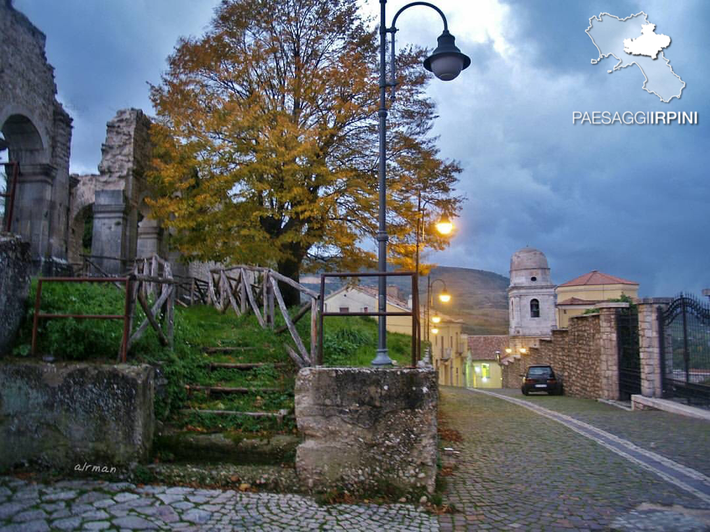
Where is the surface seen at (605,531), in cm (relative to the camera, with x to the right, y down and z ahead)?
(203, 214, 420)

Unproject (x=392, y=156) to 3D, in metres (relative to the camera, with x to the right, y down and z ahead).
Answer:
(1.02, -2.94, 13.98)

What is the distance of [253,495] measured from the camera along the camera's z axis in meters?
4.87

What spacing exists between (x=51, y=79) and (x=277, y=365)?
1161 cm

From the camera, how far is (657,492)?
520 cm

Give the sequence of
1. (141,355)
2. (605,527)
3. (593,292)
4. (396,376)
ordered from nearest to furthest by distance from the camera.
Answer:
(605,527), (396,376), (141,355), (593,292)

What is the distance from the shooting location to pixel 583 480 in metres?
5.63

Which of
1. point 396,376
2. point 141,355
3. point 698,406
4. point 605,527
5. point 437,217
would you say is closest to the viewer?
point 605,527

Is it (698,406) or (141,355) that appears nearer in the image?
(141,355)

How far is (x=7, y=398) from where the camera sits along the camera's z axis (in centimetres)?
545

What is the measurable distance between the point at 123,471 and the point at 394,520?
276 centimetres

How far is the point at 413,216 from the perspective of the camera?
1342cm

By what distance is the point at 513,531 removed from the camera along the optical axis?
13.9ft

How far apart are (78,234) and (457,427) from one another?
20.6m

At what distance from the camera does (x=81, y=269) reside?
15156 mm

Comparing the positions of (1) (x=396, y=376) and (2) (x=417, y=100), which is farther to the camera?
(2) (x=417, y=100)

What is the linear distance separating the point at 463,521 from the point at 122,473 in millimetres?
3327

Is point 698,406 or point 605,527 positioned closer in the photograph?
point 605,527

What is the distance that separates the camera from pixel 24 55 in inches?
507

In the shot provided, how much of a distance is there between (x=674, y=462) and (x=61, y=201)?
583 inches

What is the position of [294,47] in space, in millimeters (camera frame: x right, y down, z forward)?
(-1731, -6222, 14797)

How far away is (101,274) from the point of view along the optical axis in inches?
594

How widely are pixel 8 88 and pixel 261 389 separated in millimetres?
10662
